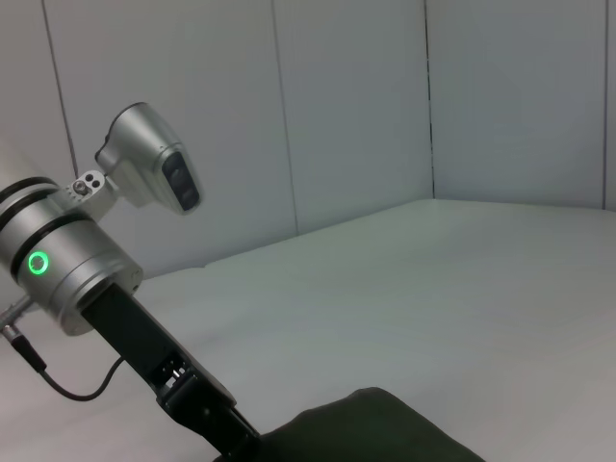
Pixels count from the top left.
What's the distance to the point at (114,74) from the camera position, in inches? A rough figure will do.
It's 33 in away.
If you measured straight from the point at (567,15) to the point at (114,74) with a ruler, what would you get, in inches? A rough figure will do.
My estimate is 29 in.
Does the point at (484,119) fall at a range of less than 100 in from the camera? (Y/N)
Y
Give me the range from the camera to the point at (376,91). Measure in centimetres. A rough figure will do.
It's 116 cm away.
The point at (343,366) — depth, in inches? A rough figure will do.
About 21 in from the camera.
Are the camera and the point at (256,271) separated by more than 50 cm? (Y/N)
Y
